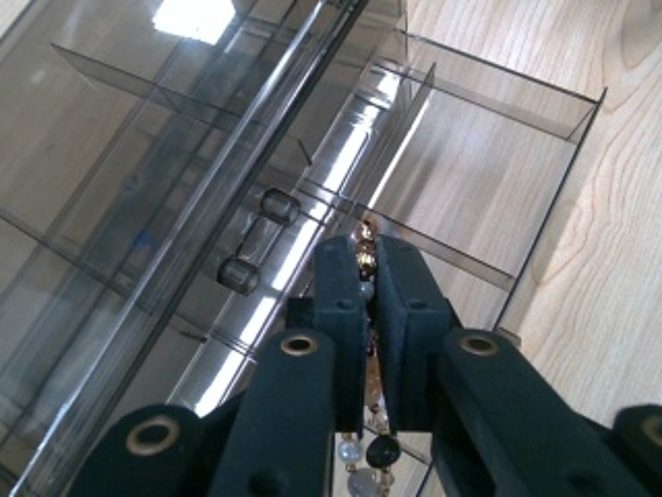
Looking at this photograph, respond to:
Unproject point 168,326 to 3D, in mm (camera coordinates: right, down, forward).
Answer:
(-46, 22, 124)

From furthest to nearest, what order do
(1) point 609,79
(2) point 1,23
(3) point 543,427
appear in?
(2) point 1,23 → (1) point 609,79 → (3) point 543,427

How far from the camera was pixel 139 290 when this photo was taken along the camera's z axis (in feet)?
0.399

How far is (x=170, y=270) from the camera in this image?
0.405 ft

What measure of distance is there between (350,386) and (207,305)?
7.1 centimetres

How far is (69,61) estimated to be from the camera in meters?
0.192

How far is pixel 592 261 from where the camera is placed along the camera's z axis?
0.206 metres

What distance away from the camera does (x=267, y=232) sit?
0.142 metres

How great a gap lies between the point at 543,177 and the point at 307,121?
5.30 inches

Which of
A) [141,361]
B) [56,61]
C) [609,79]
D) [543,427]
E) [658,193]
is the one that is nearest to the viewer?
[543,427]

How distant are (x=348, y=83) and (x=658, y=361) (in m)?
0.169

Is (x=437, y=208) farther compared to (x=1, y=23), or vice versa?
(x=1, y=23)

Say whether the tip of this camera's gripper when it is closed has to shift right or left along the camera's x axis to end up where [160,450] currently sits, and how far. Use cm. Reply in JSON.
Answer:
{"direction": "left", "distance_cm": 2.7}

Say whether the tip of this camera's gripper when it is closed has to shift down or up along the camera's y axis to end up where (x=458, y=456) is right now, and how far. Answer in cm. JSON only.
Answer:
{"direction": "down", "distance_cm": 2.5}

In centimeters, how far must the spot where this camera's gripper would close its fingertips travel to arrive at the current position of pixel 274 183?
4.9

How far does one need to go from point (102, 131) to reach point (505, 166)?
0.199m

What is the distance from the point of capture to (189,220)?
0.414 feet

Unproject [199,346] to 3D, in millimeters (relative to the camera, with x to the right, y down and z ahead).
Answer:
(-43, 32, 146)

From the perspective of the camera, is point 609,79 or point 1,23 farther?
point 1,23

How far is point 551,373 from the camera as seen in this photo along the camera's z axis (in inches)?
7.63

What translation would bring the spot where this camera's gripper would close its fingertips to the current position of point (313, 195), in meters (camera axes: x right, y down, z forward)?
(-0.013, -0.029, 0.067)

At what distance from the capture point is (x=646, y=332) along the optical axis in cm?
19.3

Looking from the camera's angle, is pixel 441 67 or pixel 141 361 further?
pixel 441 67

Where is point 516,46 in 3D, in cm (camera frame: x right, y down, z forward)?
(10.2, -11.1, 24.9)

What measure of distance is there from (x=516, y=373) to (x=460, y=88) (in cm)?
17.8

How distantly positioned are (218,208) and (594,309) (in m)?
0.168

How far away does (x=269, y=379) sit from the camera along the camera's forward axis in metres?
0.064
